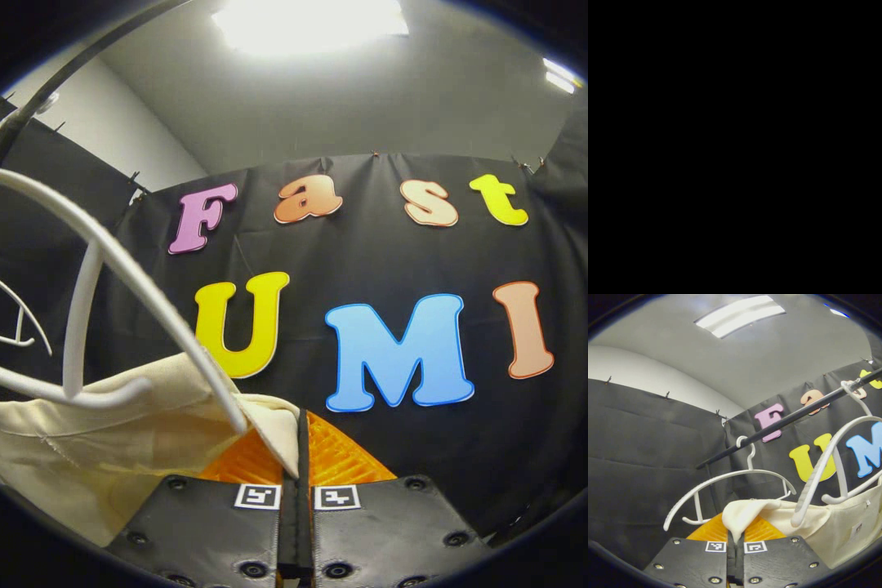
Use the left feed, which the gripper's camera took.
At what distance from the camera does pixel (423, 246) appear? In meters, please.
Roughly 0.640 m.
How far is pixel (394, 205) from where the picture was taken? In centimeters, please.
Roughly 72.0 cm.
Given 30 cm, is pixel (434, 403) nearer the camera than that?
Nope.
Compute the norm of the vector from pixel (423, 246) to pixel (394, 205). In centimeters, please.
Roughly 18.1 cm.
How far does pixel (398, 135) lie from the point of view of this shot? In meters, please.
Roughly 1.718 m.
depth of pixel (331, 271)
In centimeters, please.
Roughly 68.1 cm.
